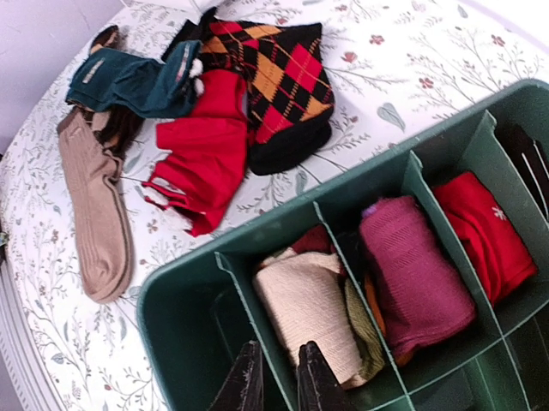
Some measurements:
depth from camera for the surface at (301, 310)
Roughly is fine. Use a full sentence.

The surface at (301, 310) appears at a camera distance of 155 mm.

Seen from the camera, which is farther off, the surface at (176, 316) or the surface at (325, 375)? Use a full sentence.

Of the surface at (176, 316) and the surface at (325, 375), the one farther from the camera is the surface at (176, 316).

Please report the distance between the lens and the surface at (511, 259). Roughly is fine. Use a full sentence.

Along the camera's viewing axis, the surface at (511, 259) is 141 mm out.

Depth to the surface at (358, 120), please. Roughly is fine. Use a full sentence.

The estimated depth of the surface at (358, 120) from the camera is 242 mm.

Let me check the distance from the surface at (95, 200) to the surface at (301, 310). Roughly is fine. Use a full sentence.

The distance from the surface at (95, 200) to the surface at (301, 310) is 267 mm.

